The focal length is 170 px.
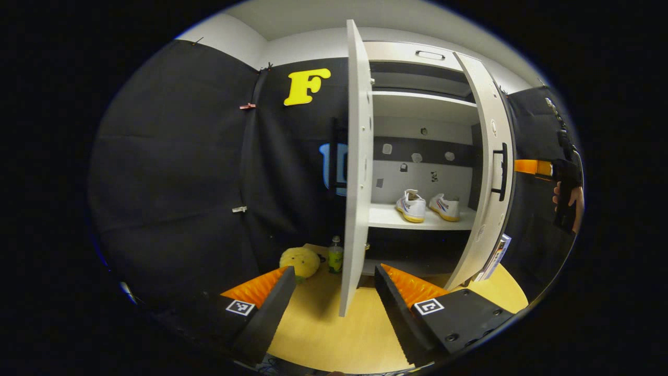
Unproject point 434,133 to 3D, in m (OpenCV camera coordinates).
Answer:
(0.461, -0.286, 0.613)

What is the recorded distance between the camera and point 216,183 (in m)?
0.71

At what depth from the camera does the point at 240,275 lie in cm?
80.3

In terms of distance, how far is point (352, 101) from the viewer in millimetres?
211

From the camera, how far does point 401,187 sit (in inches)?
27.76

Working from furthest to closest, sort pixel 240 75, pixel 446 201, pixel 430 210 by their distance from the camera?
1. pixel 240 75
2. pixel 430 210
3. pixel 446 201

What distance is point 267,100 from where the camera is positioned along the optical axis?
877 mm

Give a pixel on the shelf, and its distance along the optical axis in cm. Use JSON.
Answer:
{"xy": [429, 223], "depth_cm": 43.6}

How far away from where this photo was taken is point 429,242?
62.1 centimetres

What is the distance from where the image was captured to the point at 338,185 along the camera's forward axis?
0.83m

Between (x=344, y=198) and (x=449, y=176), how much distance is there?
54.0 centimetres

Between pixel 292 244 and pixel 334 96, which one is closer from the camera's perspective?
pixel 334 96

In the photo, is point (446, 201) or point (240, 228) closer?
point (446, 201)

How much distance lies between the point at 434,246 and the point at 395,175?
401 millimetres

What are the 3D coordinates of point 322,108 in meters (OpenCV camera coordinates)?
(-0.057, -0.508, 0.826)

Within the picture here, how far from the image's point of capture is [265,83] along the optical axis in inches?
34.87

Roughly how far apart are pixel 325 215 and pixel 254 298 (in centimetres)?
81.4

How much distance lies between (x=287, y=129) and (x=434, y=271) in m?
1.04

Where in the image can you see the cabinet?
[417,52]
